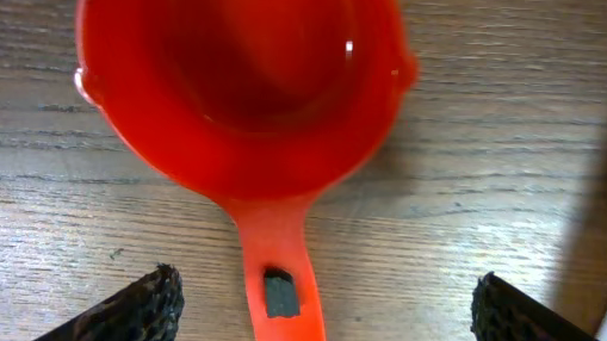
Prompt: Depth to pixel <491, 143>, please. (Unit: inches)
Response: 4.2 inches

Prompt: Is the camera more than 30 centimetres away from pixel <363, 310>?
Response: No

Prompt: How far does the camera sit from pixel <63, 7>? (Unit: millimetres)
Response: 97 millimetres

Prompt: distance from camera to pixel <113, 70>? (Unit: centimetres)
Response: 7.9 centimetres

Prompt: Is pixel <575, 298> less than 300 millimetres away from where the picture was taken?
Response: Yes

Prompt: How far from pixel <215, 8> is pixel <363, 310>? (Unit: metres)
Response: 0.103 metres

